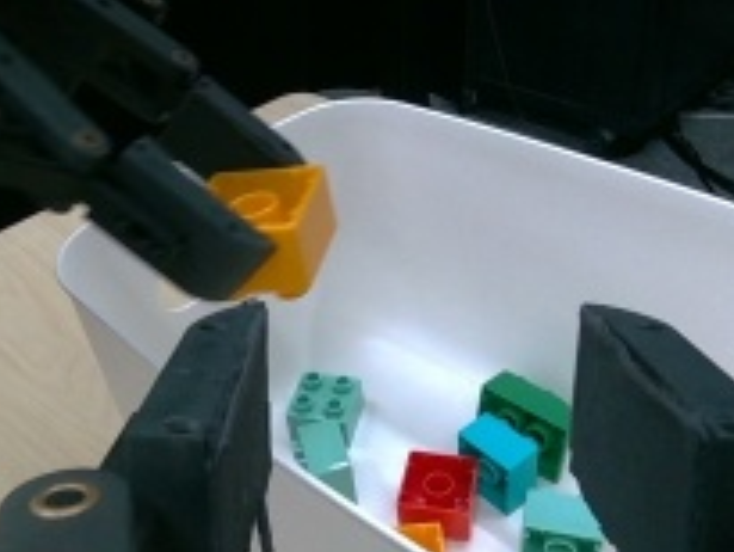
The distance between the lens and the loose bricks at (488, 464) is 34.2 centimetres.
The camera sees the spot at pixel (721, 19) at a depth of 192.7 centimetres.
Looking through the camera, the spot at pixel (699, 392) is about 7.7 centimetres away.
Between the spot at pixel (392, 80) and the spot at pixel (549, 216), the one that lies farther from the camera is the spot at pixel (392, 80).
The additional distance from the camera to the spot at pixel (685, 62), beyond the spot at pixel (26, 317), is 135.6 centimetres.
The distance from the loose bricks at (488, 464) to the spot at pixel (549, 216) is 11.1 centimetres.
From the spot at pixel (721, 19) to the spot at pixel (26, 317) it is 190.6 centimetres.
